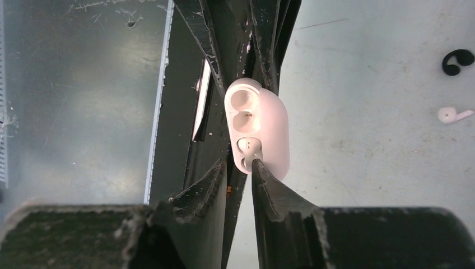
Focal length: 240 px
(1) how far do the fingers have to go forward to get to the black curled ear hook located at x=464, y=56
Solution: Estimated 13.7 cm.
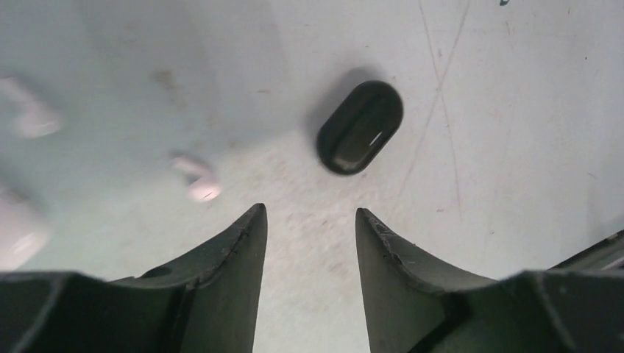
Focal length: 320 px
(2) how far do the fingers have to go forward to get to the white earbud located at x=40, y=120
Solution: Estimated 3.9 cm.
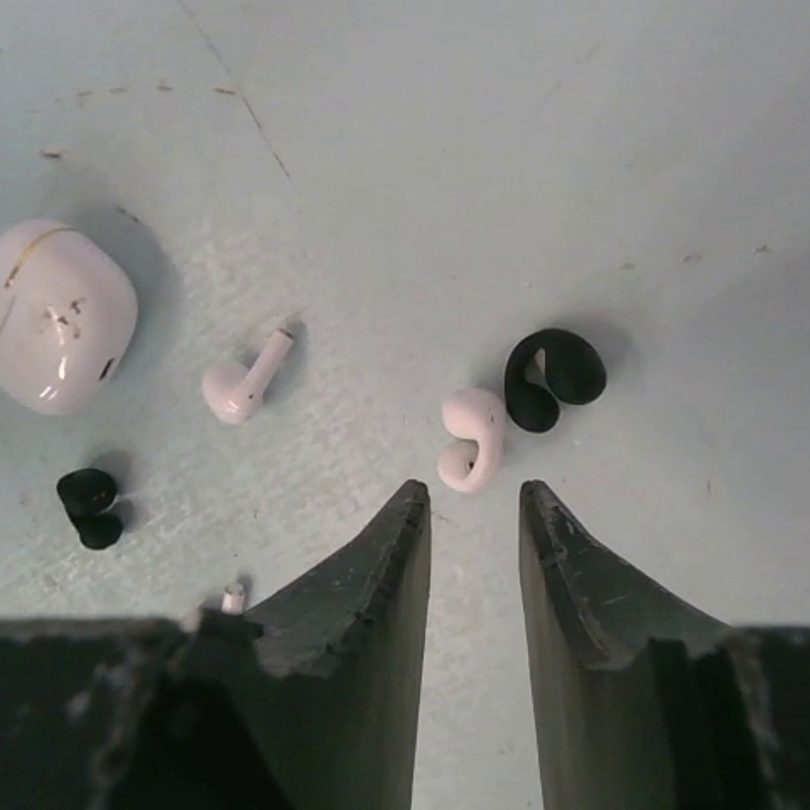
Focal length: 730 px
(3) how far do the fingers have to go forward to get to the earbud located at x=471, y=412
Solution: Estimated 3.3 cm.
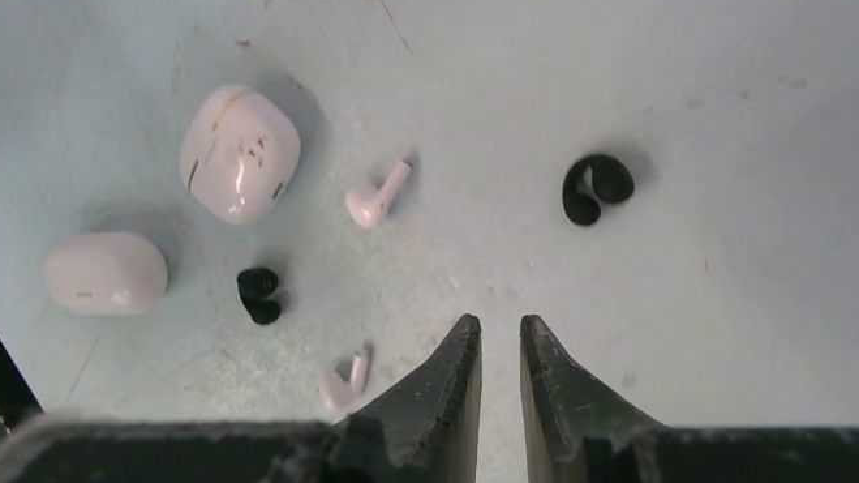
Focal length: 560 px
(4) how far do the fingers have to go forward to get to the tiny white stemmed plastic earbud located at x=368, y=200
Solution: Estimated 7.6 cm.
